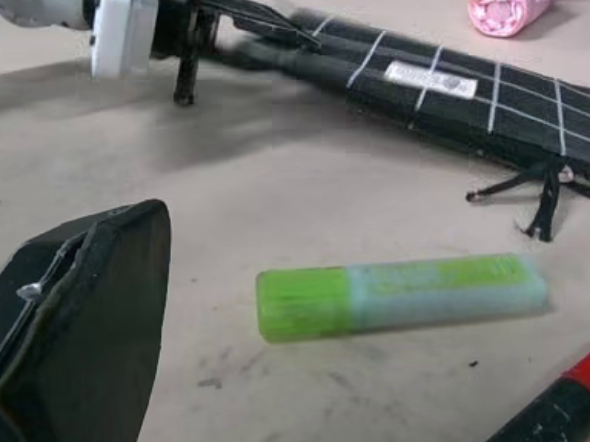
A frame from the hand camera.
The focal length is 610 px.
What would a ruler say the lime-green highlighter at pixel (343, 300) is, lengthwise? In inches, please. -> 4.4 inches
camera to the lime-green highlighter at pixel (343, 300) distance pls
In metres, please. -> 0.231 metres
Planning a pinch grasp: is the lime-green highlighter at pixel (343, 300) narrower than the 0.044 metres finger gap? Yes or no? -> yes
